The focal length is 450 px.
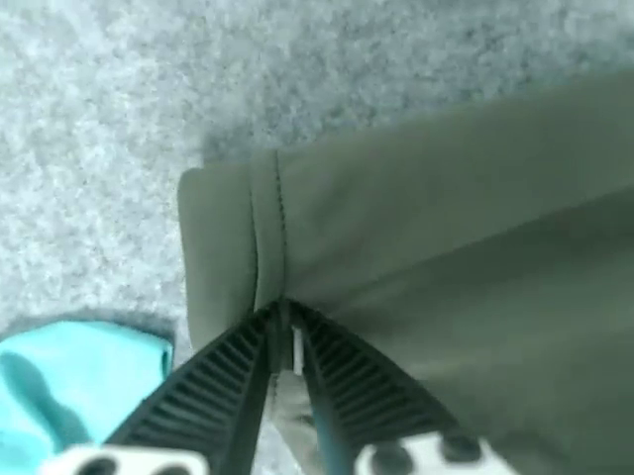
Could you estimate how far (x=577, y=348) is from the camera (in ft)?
0.439

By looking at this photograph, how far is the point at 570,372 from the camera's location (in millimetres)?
137

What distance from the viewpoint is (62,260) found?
140mm

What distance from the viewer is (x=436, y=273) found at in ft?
0.420

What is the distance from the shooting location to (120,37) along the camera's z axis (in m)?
0.118

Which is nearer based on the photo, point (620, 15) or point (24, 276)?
point (620, 15)

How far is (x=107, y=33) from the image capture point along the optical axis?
0.118 meters

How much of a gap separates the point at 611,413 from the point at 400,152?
0.356 feet

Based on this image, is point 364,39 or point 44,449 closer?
point 364,39

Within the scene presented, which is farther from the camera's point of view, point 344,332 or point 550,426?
point 550,426

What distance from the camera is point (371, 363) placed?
10.2cm

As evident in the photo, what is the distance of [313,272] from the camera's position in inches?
5.06

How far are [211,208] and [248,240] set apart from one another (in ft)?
0.045

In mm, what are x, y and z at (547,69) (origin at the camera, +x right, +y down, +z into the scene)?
(62, -45, 119)

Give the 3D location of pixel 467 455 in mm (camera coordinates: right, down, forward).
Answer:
(25, 35, 73)

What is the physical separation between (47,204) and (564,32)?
0.153 m

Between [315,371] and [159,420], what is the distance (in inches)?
1.32

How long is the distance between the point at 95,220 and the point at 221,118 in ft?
0.165

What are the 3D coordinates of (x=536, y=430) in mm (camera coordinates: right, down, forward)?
(71, 62, 145)

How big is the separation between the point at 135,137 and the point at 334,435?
95 millimetres

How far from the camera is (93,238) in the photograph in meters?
0.138
